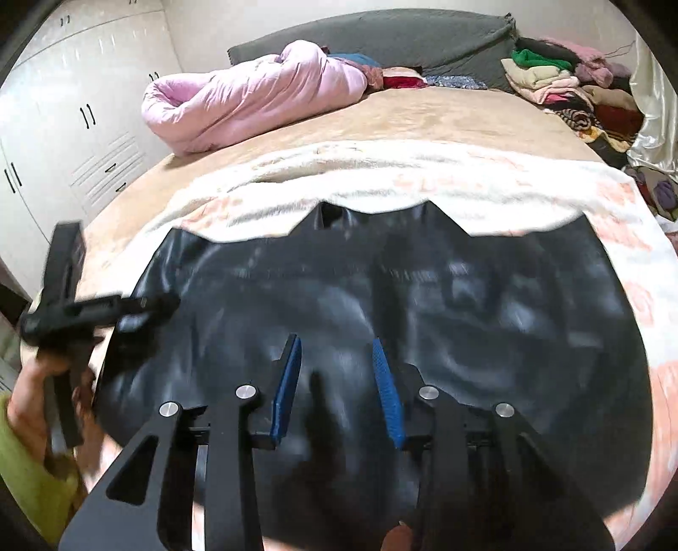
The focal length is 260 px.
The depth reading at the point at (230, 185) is 16.8 inches.
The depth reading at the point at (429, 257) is 7.4 inches.
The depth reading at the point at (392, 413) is 2.8 inches.
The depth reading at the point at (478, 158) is 14.7 inches.
